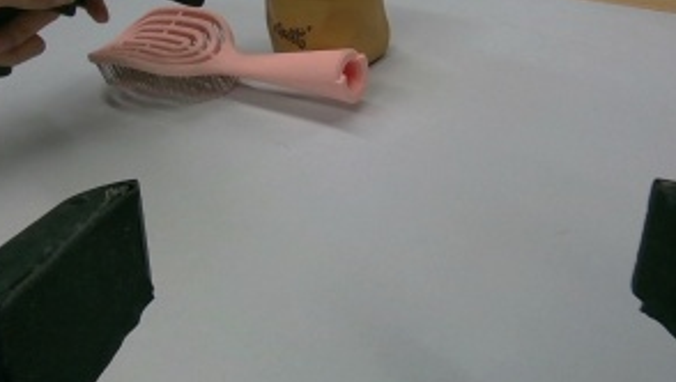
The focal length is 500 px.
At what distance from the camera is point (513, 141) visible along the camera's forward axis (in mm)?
252

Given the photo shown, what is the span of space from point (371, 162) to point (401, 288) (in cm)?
8.2

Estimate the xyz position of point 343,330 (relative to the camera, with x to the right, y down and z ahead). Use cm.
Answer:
(0.2, 5.1, 18.7)

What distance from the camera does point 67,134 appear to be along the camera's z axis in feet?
1.102

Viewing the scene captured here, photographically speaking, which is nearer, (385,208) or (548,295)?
(548,295)

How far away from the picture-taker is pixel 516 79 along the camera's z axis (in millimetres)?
294

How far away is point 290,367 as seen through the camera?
18.0 cm

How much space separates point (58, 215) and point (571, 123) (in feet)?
0.802

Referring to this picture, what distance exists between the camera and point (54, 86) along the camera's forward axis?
402mm

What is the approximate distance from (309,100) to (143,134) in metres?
0.108

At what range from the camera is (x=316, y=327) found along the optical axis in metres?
0.189

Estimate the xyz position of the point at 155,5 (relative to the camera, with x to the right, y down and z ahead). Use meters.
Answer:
(-0.192, -0.195, 0.518)

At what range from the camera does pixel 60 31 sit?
1.651ft

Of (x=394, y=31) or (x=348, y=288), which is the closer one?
(x=348, y=288)

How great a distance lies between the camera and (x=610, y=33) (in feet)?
1.041

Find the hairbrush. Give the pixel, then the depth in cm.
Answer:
(205, 49), 33.3 cm

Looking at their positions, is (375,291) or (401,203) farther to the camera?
(401,203)

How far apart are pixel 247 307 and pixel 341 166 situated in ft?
0.296
